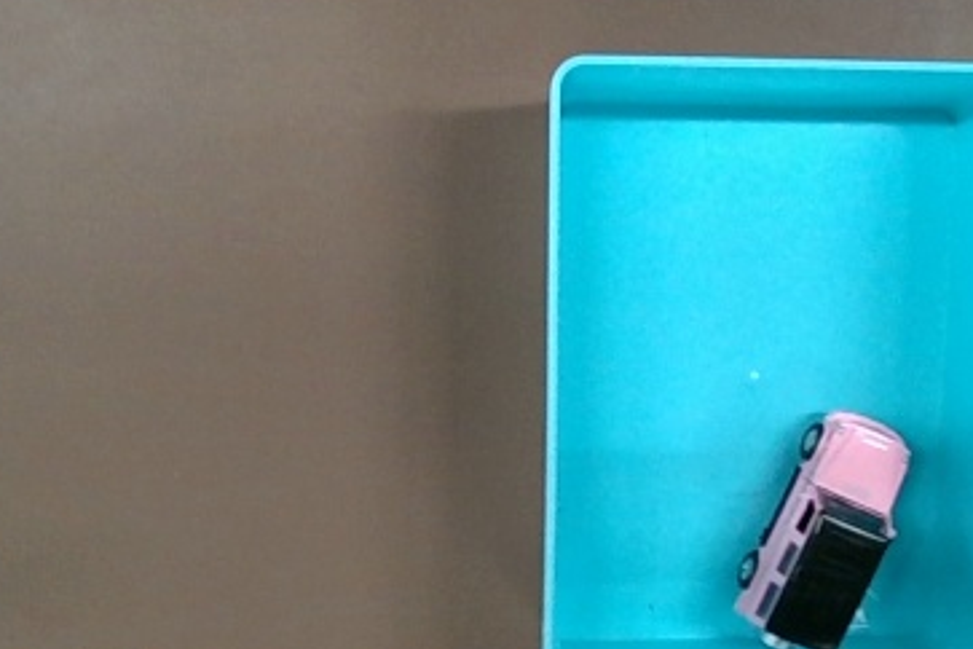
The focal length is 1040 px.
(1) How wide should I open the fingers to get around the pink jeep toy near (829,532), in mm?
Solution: 56 millimeters
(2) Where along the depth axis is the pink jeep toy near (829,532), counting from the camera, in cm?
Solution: 51.3 centimeters
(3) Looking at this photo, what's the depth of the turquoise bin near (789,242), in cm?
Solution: 55.5 centimeters
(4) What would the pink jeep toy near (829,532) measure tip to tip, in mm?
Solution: 127 millimeters
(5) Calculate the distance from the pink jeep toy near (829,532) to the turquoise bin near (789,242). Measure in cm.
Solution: 15.2 centimeters
